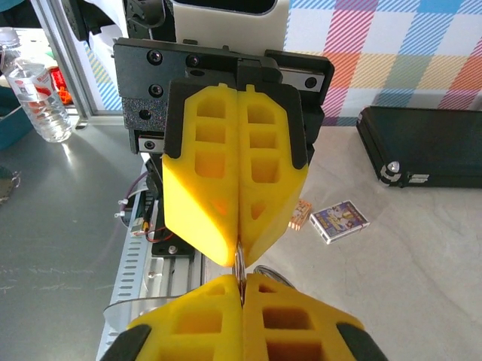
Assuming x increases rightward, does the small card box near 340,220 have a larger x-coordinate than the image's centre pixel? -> yes
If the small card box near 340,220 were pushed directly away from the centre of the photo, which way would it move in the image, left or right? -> right
